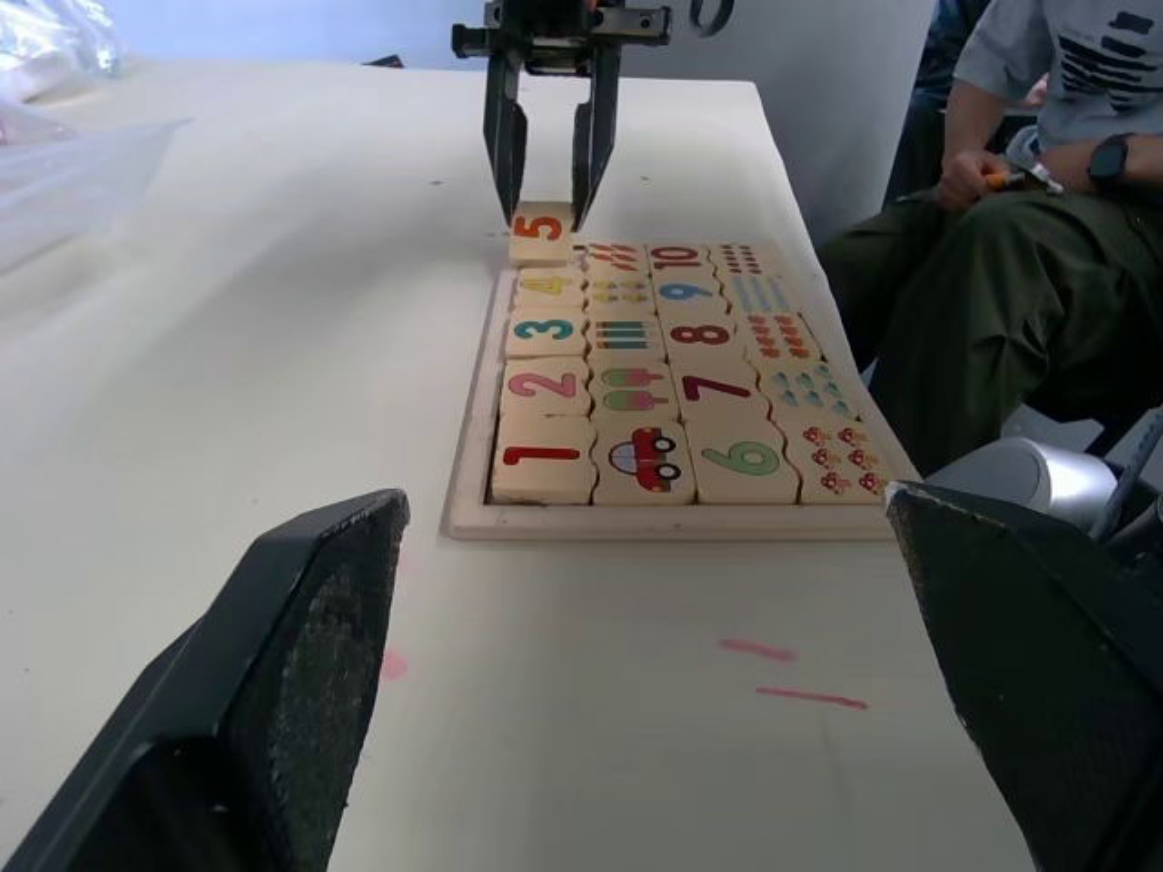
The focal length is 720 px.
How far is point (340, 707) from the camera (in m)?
0.076
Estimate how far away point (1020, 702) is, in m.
0.073
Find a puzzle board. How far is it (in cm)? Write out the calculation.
Location: (660, 398)
Endpoints: (472, 389), (864, 392)
Span in pixels = sqrt((864 - 472)^2 + (392 - 389)^2) = 392 px
Actual span: about 12.9 cm
Distance from the camera = focal length * actual span / span in pixels = 720 * 12.9 / 392 = 23.7 cm
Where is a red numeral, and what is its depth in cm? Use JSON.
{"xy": [515, 455], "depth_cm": 20.3}
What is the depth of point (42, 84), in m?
0.545
